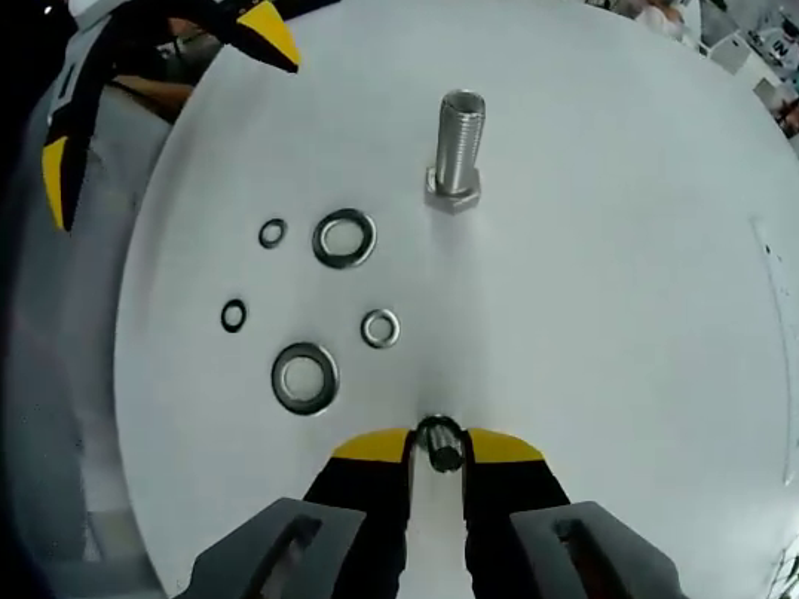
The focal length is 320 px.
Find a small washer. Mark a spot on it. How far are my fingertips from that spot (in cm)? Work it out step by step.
Where the fingertips would meet: pixel (434, 436), depth ≈ 12.5 cm
Small washer: pixel (382, 314), depth ≈ 15.2 cm
Forward = object depth - fingertip depth = 15.2 - 12.5 = 2.7 cm
Right of the fingertips ≈ -2.5 cm
Down from the fingertips ≈ -5.1 cm
Distance = √(forward² + right² + down²) = √(2.7² + (-2.5)² + (-5.1)²) = 6.3 cm
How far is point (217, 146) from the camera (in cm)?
18.8
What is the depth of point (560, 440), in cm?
13.4
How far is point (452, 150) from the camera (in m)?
0.131
